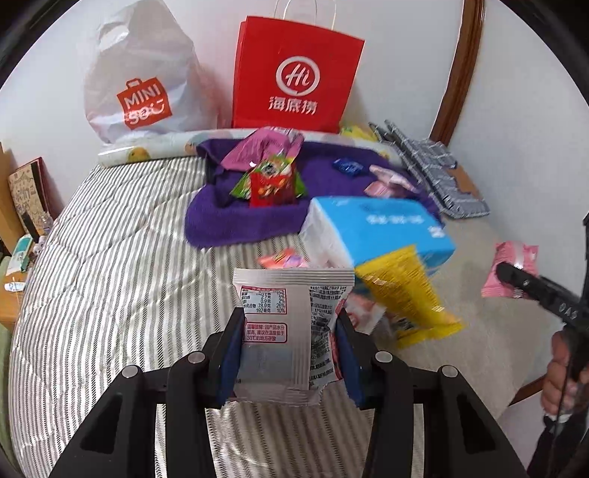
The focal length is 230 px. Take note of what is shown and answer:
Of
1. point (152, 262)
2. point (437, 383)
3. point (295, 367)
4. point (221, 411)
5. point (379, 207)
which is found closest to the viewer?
point (437, 383)

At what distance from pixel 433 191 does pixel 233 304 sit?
448 mm

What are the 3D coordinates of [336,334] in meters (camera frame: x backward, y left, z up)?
(-0.101, -0.020, -0.045)

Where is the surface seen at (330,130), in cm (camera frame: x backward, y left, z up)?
(-45.9, -7.9, 23.8)

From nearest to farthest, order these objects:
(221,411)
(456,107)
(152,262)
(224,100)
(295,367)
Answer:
(295,367) → (221,411) → (152,262) → (224,100) → (456,107)

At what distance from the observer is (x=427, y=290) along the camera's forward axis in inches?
5.59

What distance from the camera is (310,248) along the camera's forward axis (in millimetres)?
232

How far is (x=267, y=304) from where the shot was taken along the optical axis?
0.099 m

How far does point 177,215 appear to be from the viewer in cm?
24.9

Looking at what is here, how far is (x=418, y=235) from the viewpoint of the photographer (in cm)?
20.6

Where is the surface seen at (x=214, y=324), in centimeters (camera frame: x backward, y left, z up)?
(-16.5, 6.3, -6.7)

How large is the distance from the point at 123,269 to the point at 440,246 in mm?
324

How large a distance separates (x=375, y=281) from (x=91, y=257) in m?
0.281

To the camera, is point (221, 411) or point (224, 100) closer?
point (221, 411)

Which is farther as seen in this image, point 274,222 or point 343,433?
point 274,222

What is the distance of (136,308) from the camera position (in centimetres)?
15.7

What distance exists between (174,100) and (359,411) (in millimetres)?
472

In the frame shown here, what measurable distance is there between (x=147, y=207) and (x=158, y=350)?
192mm

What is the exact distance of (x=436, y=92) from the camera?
55.2 centimetres

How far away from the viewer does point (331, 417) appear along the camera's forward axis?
127 millimetres

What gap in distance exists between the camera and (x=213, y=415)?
0.371 feet

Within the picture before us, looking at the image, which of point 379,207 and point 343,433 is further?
point 379,207

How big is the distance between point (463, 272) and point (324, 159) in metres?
0.310
